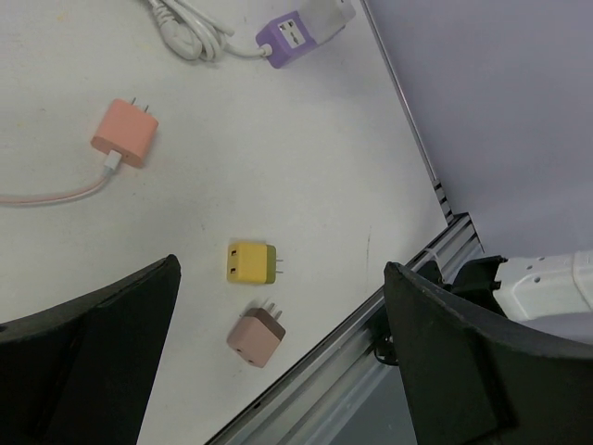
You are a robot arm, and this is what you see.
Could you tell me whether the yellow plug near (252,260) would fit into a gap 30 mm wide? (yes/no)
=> no
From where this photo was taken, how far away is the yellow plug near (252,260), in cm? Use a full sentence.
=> In this image, the depth of the yellow plug near (252,260) is roughly 36.9 cm.
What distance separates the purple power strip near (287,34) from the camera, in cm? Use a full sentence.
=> In this image, the depth of the purple power strip near (287,34) is roughly 45.9 cm.
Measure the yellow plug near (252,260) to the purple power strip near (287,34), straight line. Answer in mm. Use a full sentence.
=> Between the yellow plug near (252,260) and the purple power strip near (287,34), the distance is 294 mm.
